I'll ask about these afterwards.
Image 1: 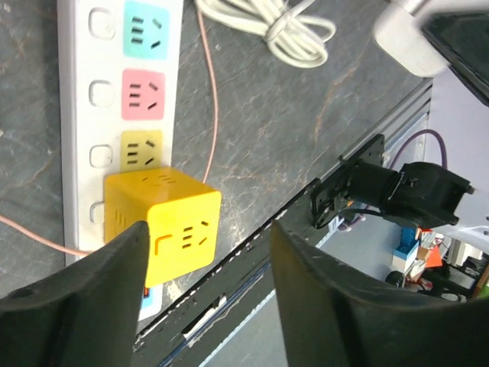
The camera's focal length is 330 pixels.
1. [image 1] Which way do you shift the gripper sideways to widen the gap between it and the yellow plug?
Right.
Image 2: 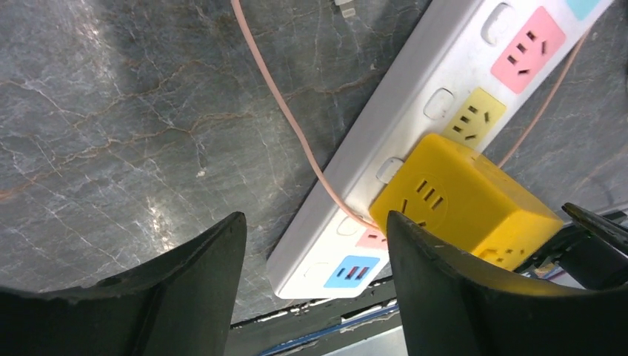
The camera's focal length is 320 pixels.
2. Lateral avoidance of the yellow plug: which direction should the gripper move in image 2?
Left.
